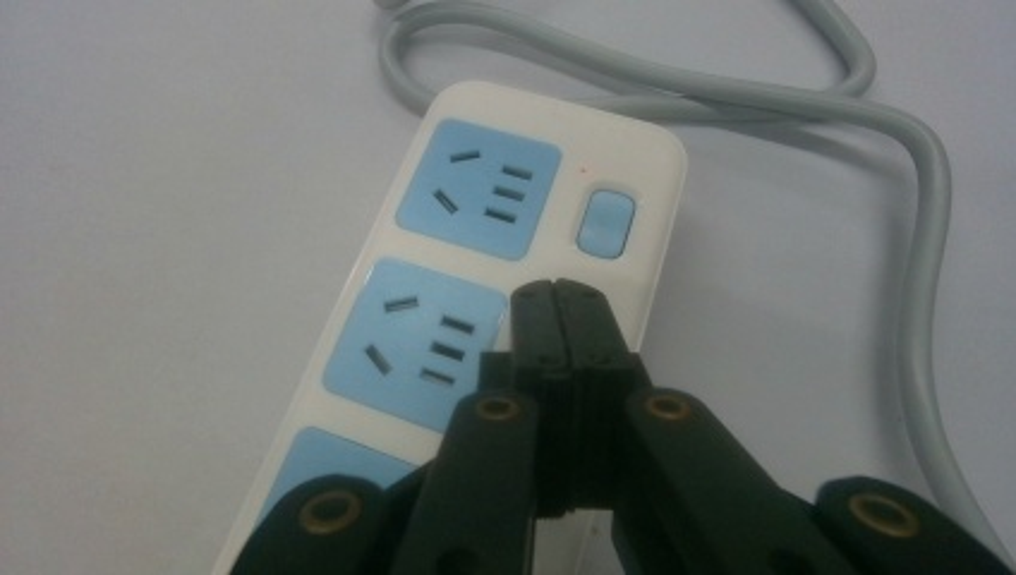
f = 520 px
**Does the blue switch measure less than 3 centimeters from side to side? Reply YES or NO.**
YES

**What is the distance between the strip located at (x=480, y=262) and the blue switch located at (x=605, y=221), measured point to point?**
3.2 centimeters or so.

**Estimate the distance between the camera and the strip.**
Somewhere near 12.3 centimeters.

